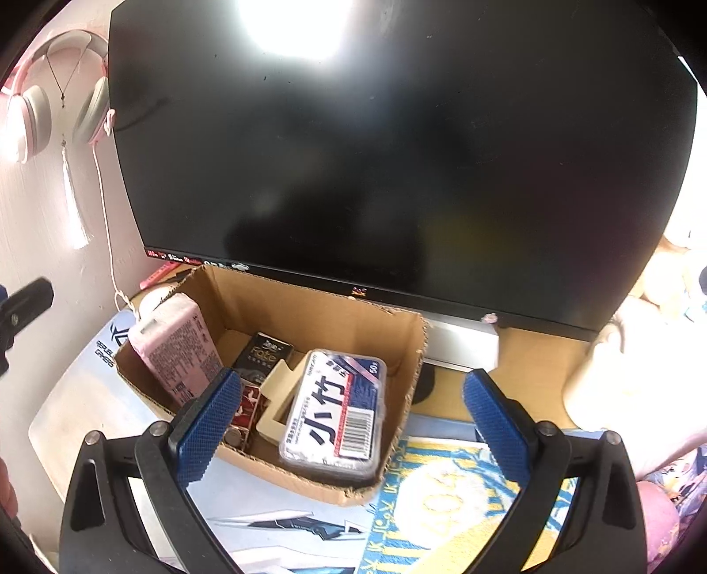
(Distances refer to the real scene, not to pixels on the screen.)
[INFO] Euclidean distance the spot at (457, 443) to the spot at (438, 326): 129 mm
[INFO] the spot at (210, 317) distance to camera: 289 mm
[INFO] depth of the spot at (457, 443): 235 mm
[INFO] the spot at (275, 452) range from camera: 213 mm
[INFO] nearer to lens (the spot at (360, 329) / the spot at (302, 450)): the spot at (302, 450)
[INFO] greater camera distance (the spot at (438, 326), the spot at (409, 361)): the spot at (438, 326)
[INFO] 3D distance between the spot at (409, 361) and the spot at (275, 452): 149 mm
